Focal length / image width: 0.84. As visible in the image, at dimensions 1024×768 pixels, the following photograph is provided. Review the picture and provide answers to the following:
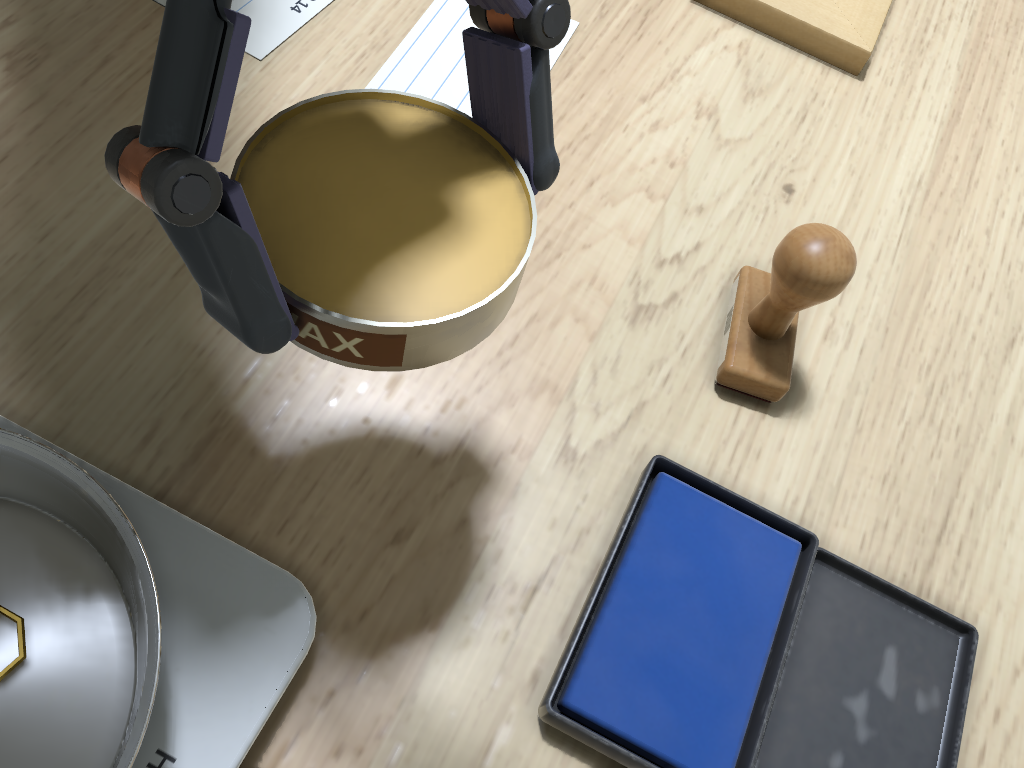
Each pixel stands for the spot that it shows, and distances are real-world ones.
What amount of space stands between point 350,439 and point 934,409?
0.871 feet

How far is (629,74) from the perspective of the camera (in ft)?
1.569

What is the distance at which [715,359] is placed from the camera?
393 millimetres

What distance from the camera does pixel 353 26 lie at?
0.458 meters

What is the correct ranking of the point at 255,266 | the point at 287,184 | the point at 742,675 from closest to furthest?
the point at 255,266 → the point at 287,184 → the point at 742,675

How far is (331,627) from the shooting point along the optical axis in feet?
1.002

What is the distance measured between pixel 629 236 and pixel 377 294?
0.737 ft

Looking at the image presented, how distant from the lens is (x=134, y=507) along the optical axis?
29.6cm

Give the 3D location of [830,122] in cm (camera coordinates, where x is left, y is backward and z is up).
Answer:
(-17.9, -48.8, 14.7)

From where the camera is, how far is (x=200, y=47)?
0.174 metres

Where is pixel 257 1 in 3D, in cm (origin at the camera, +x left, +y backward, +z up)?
(13.3, -45.3, 19.9)

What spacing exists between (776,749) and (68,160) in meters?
0.377

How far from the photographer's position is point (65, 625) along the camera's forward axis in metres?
0.263

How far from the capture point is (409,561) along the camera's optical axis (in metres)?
0.322

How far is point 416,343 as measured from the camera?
0.731 ft

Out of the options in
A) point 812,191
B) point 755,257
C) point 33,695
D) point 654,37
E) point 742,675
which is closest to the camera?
point 33,695

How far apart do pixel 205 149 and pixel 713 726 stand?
0.243 m

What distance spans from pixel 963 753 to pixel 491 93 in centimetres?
29.1

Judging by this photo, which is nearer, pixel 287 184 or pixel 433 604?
pixel 287 184

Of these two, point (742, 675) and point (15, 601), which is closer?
point (15, 601)

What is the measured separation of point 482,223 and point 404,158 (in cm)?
3.0

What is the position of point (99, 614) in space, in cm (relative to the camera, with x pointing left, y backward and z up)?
(12.6, -26.6, -7.1)

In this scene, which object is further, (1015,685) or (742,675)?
(1015,685)
